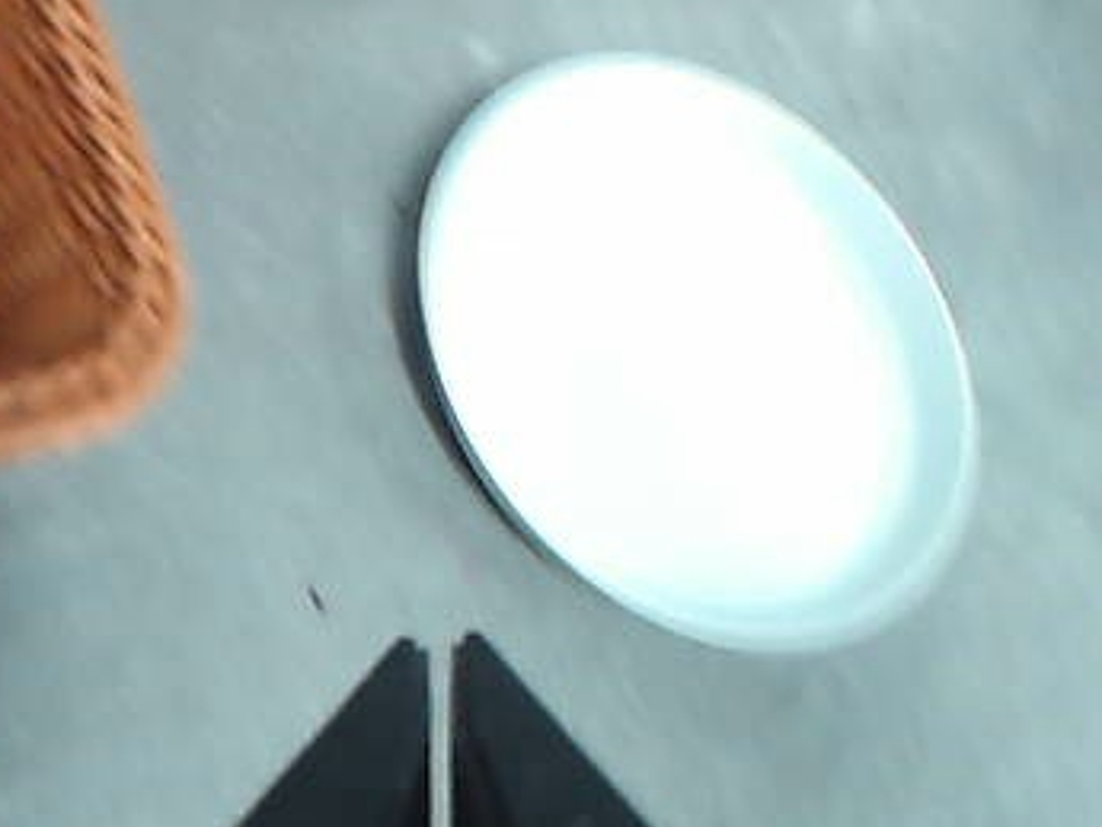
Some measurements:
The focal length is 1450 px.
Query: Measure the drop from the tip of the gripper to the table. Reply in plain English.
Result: The drop is 22.4 cm.
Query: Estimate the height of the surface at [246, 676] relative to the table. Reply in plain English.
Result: It's 0.0 cm up.
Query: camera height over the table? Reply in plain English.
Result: The camera is at 33.6 cm.
